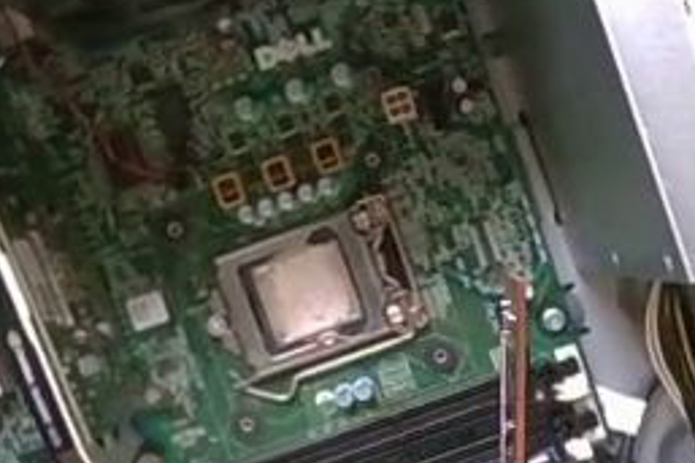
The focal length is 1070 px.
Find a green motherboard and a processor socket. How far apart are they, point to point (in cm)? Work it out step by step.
Green motherboard: pixel (252, 215), depth ~ 38.3 cm
Processor socket: pixel (325, 291), depth ~ 38.4 cm
Offset in the image plane ~ 3.8 cm
Depth offset = 38.4 - 38.3 = 0.1 cm
Distance = sqrt(offset in the image plane**2 + depth offset**2) = sqrt(3.8**2 + 0.1**2) = 3.8 cm
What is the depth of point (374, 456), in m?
0.39
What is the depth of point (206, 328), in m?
0.39
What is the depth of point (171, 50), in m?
0.38
